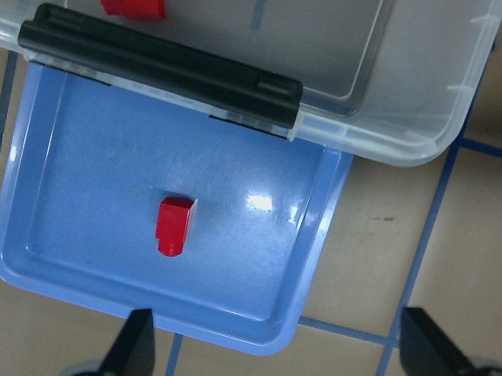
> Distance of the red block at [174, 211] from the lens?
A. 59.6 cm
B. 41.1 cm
B. 41.1 cm
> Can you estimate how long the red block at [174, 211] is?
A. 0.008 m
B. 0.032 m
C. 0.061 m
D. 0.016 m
C. 0.061 m
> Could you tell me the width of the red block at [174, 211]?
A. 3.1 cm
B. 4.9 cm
A. 3.1 cm
